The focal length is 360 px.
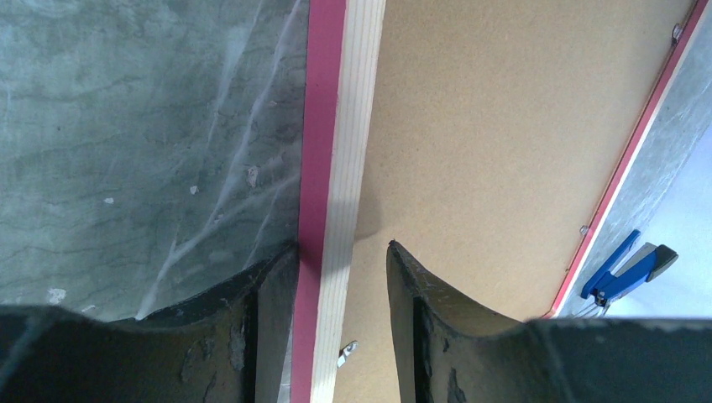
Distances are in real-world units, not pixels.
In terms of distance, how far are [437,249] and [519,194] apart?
0.079m

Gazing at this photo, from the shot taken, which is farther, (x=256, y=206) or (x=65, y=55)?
(x=256, y=206)

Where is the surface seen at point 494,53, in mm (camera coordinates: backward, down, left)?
(-164, -68, -64)

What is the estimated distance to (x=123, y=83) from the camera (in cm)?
9.3

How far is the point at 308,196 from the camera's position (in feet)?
0.447

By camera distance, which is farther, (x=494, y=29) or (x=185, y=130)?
(x=494, y=29)

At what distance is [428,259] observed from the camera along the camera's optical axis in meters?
0.203

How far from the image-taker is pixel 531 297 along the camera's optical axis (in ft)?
1.148

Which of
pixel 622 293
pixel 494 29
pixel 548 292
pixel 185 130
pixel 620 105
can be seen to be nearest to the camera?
pixel 185 130

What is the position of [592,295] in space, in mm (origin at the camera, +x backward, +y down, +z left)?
(-569, 146, -376)

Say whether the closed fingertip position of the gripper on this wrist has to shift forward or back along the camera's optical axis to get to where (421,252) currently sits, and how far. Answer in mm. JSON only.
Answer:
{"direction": "forward", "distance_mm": 46}

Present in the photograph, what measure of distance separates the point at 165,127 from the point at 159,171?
14 mm

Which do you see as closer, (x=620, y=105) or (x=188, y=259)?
(x=188, y=259)

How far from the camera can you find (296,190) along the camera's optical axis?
140 mm

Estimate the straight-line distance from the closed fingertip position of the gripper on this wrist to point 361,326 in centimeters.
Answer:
6.3

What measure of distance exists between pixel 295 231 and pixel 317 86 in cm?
6.0

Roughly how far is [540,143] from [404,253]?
154 millimetres

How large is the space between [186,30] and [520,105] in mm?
168

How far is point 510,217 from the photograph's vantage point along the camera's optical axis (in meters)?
0.245

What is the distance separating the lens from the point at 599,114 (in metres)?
0.268

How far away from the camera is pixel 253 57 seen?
0.358 ft

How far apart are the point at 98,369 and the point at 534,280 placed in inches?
14.15

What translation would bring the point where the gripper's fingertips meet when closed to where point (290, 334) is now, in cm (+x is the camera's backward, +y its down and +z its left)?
(-1.9, 4.3, 2.4)

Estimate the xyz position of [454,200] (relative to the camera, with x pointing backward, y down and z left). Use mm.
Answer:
(-194, -2, -53)

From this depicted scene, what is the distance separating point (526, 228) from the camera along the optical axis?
0.271m

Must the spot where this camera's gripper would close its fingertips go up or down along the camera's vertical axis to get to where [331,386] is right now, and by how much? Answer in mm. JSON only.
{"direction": "down", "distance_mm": 74}

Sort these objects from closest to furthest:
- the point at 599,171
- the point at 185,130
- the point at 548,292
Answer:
the point at 185,130
the point at 599,171
the point at 548,292
